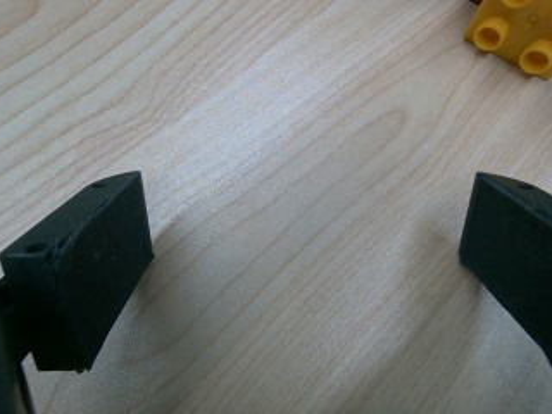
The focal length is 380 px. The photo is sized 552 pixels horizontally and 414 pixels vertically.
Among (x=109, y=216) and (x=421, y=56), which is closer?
(x=109, y=216)

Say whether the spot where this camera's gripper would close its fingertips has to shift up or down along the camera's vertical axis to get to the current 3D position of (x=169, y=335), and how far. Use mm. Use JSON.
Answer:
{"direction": "down", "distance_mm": 36}

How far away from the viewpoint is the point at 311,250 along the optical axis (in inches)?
3.92

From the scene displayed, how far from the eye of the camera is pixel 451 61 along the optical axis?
0.413 feet

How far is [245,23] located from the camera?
13.2 cm

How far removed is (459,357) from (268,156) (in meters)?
0.073

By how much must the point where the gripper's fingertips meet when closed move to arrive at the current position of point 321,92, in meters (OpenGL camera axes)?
(0.008, 0.032, -0.013)

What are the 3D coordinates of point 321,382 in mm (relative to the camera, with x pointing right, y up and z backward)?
(11, -41, -87)

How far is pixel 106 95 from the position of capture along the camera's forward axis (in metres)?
0.120

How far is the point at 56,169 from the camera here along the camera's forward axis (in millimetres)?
109

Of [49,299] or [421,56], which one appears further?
[421,56]

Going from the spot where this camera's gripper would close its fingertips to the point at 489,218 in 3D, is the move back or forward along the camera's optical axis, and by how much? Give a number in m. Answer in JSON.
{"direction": "back", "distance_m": 0.031}

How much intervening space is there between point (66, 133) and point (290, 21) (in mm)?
84

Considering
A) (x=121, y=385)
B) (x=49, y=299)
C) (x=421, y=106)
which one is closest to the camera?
(x=49, y=299)

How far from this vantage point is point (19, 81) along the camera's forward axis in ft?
0.401

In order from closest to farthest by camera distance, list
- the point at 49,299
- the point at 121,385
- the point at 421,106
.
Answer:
the point at 49,299, the point at 121,385, the point at 421,106

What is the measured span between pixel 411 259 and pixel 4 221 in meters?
0.111

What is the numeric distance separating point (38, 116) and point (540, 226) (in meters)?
0.134

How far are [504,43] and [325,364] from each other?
116 mm

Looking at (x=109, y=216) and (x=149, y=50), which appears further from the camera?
(x=149, y=50)

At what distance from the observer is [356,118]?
11.6 cm

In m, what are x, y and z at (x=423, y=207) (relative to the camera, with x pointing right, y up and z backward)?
(0.041, 0.000, -0.104)

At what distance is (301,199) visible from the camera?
10.6 cm

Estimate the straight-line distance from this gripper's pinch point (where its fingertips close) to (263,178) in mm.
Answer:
11

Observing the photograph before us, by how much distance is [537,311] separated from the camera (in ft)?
0.209

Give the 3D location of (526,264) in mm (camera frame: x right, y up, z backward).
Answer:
(45, -10, -66)
